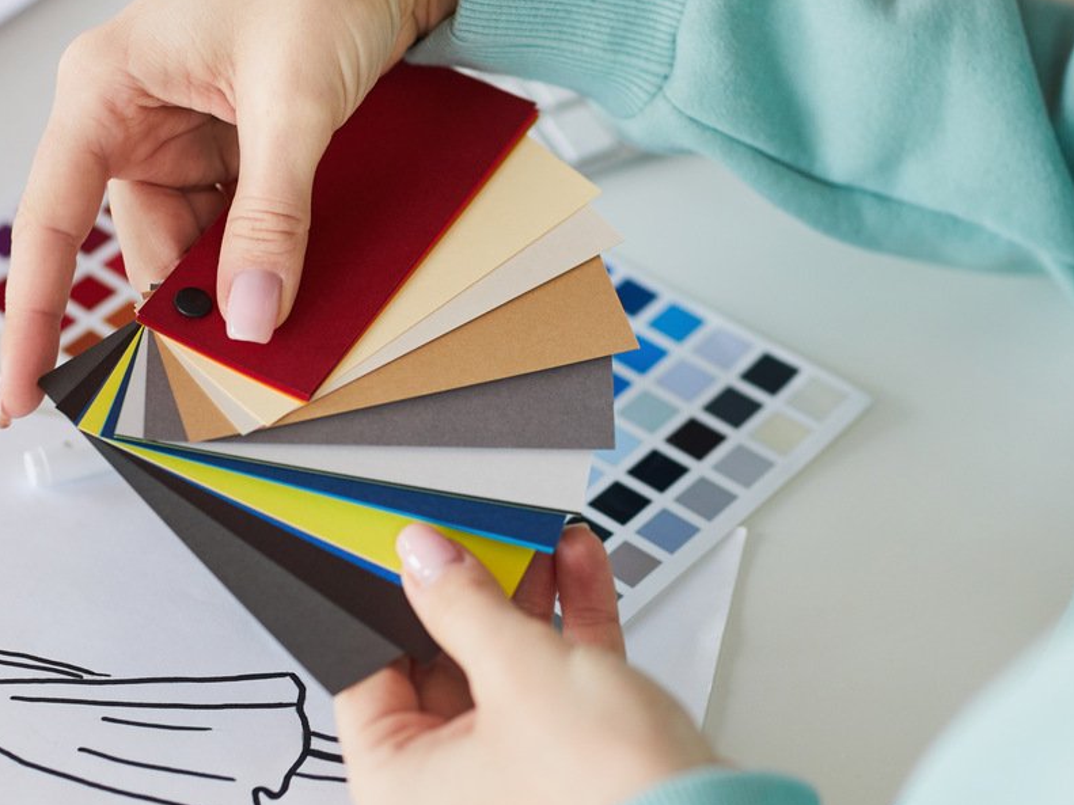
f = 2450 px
Measured from the camera, the dark gray swatch at (x=447, y=416) is 53.5 cm away.
The distance between the lens and the beige swatch at (x=466, y=349) is 54.3 cm.
Along the camera's viewing axis, the yellow swatch at (x=303, y=507) is 52.5 cm out.
The blue swatch at (x=397, y=497) is at a depth of 52.5 cm.
The red swatch at (x=360, y=221) sits 56.4 cm from the camera.
The spot at pixel (x=845, y=406) has a depth from the camera of 61.6 cm.
The estimated depth of the spot at pixel (x=99, y=616) from the camera is 56.1 cm.
The spot at pixel (x=756, y=701) lies at roughly 55.8 cm from the camera.
